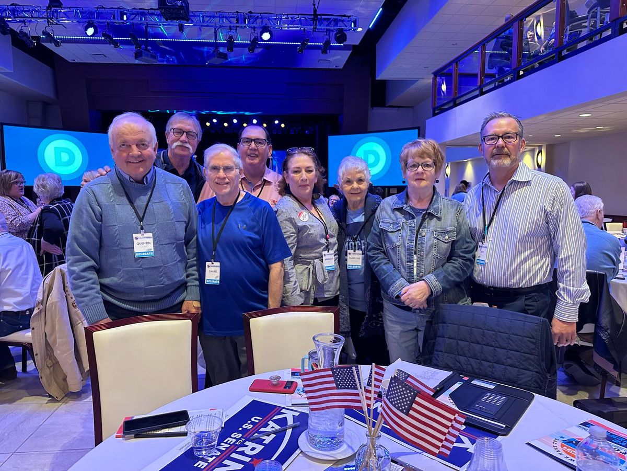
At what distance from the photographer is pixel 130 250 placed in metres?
1.97

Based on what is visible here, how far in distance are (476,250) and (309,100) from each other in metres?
8.22

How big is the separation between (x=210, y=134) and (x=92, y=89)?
2893mm

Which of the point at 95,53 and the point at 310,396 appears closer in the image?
the point at 310,396

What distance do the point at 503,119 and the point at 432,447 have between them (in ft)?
5.83

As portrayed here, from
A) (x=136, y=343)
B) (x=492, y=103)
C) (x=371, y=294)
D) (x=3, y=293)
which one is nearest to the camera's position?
(x=136, y=343)

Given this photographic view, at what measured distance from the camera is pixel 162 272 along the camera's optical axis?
6.66 ft

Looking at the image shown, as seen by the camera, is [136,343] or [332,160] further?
[332,160]

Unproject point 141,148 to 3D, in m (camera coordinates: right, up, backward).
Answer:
(-0.87, 0.44, -2.00)

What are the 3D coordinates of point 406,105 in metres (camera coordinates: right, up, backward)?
(2.93, 4.09, -12.44)

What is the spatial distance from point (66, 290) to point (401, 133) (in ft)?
23.0

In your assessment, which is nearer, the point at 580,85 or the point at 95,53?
the point at 580,85

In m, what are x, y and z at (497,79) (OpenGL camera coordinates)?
(3.18, 2.69, -6.83)

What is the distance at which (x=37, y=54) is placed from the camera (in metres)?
9.45

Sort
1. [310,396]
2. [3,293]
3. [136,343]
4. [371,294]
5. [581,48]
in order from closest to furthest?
[310,396]
[136,343]
[371,294]
[3,293]
[581,48]

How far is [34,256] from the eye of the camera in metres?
3.28

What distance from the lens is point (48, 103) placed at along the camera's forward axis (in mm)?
10906

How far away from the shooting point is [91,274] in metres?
1.92

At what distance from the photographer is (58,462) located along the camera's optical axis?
2.33 metres

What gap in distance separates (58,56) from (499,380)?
1108 cm

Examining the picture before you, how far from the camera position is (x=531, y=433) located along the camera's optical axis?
1190 millimetres

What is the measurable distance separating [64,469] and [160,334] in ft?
4.03

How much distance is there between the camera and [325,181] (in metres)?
2.95
